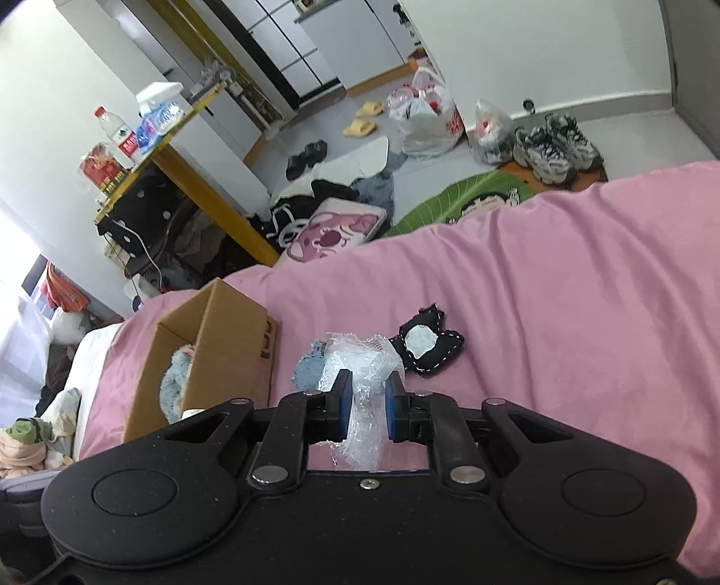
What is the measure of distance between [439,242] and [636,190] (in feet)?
0.69

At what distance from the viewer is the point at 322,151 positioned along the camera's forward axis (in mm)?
1734

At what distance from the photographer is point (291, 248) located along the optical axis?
1.13m

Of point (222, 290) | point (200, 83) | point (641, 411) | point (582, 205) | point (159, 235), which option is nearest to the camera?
point (641, 411)

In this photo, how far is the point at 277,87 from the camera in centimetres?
255.5

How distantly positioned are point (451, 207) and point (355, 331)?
0.82m

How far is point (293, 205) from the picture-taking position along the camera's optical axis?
127.4 centimetres

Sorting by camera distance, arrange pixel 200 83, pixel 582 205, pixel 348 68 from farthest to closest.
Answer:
1. pixel 200 83
2. pixel 348 68
3. pixel 582 205

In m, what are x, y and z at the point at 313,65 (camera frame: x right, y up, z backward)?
(-0.487, 2.011, -2.381)

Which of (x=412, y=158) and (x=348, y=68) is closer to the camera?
(x=412, y=158)

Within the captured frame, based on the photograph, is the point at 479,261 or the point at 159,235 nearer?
the point at 479,261

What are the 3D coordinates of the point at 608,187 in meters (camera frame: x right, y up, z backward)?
(0.228, 0.104, -0.248)

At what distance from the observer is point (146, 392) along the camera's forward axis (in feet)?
1.10

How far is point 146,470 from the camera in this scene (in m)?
0.05

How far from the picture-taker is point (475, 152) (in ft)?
3.59

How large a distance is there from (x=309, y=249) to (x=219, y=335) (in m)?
0.81

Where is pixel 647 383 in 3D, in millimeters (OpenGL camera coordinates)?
(180, -56, -157)

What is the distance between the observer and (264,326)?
0.36m

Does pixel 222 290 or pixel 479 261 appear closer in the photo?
pixel 479 261

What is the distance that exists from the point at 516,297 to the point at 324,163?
1625mm

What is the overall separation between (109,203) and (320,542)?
0.86m

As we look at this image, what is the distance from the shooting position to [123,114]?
1.05m

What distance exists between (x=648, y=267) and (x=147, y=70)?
1.88 metres
